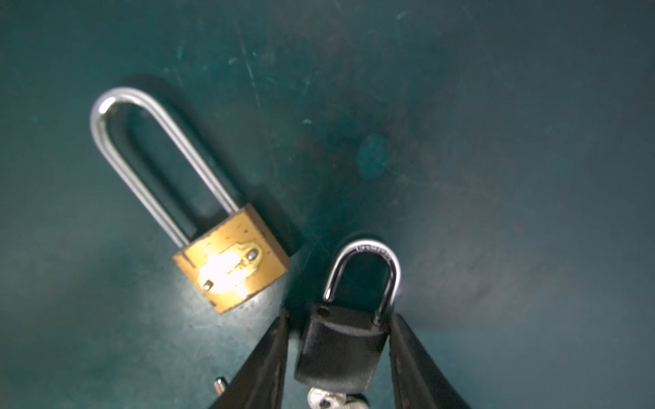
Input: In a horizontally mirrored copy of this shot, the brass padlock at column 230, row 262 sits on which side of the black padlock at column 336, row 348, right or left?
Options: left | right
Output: right
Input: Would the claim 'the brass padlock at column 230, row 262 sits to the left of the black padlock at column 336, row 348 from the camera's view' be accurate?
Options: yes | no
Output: yes
